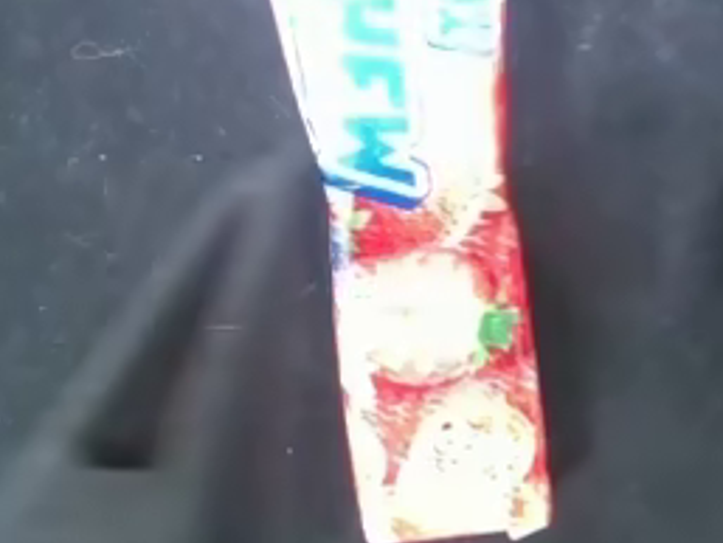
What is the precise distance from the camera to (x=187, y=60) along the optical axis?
0.12 metres

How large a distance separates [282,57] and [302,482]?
0.07m

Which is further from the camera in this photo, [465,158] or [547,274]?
[547,274]

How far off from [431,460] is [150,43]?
69 millimetres

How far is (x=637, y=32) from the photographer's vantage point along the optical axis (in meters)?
0.12

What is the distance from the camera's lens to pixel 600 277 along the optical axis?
137 mm

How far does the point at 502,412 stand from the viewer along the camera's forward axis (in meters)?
0.13

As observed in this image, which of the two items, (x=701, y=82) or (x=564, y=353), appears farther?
(x=564, y=353)

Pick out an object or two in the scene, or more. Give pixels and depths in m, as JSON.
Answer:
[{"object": "red Hi-Chew candy stick", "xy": [409, 136], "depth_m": 0.110}]

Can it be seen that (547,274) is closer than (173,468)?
No

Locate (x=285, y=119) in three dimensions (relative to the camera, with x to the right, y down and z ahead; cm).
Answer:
(-1.0, -2.1, 12.7)

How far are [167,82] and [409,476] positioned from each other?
2.52 inches

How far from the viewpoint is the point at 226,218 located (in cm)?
11.0

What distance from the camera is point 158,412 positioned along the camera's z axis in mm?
92

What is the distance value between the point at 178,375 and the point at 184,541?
0.02m

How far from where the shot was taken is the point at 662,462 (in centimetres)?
15.3

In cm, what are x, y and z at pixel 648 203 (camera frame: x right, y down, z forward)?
(4.3, -1.0, 13.1)

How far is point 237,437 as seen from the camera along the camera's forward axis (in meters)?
0.09
